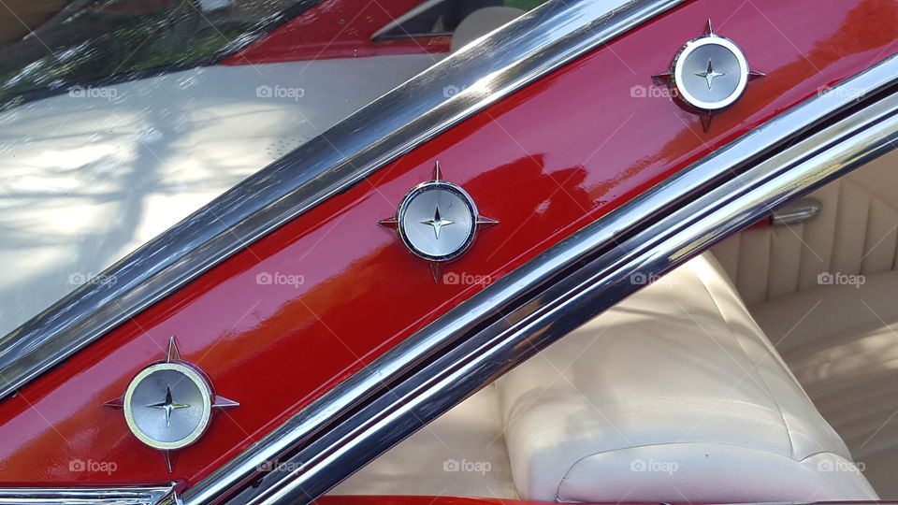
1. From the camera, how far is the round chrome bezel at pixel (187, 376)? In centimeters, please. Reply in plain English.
The camera sees the round chrome bezel at pixel (187, 376) at a depth of 72.9 cm.
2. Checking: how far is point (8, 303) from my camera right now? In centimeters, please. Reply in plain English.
The camera's distance to point (8, 303) comes out to 77.7 cm.
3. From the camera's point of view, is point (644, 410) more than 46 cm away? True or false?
true
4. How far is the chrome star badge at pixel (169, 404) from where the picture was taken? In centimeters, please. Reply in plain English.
The depth at the chrome star badge at pixel (169, 404) is 73.1 cm.
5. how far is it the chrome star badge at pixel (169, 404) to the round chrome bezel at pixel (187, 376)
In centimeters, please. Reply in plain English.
The 3D distance between the chrome star badge at pixel (169, 404) and the round chrome bezel at pixel (187, 376) comes to 1.9 cm.
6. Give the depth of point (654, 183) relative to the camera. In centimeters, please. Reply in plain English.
The range from the camera to point (654, 183) is 75.2 cm.
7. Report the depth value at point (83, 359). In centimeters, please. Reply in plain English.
Point (83, 359) appears at a camera distance of 74.8 cm.
